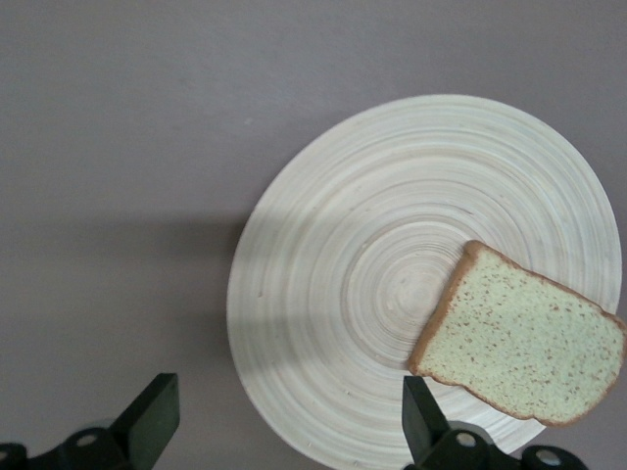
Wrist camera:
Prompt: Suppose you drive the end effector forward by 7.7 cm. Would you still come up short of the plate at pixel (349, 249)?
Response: yes

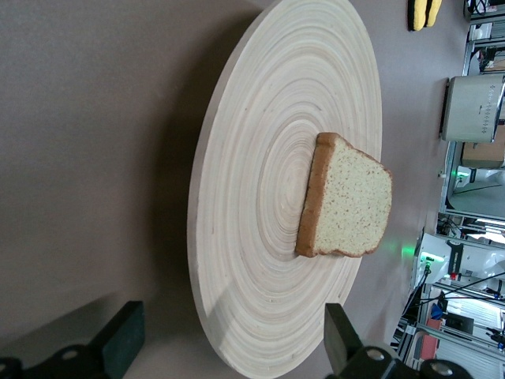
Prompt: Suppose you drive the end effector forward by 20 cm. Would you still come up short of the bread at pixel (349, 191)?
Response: no

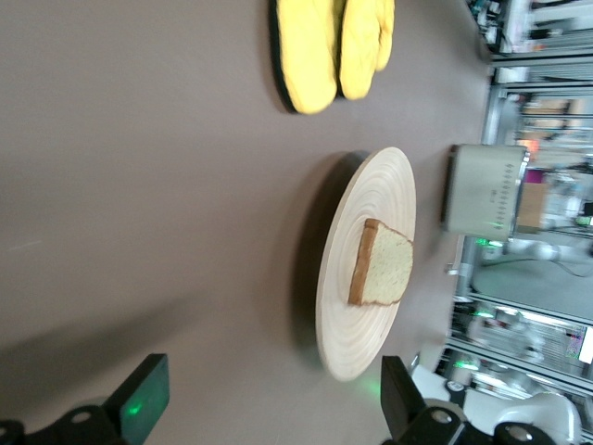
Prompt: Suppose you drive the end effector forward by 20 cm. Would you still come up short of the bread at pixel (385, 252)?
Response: yes

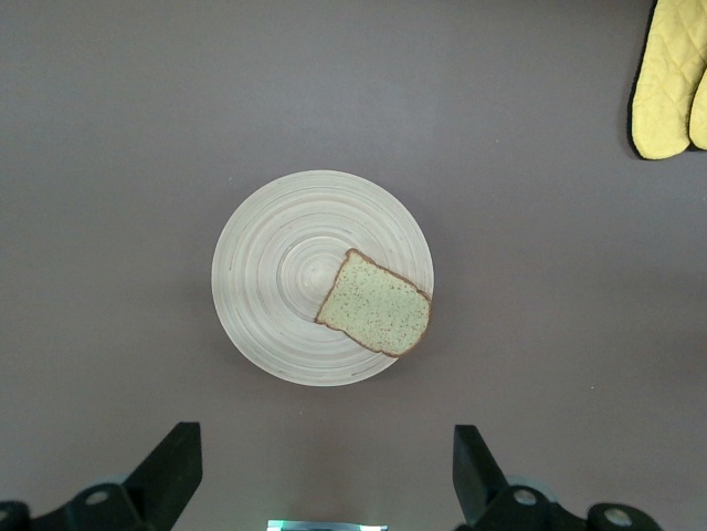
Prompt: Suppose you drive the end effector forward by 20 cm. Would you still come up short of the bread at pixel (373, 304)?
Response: yes

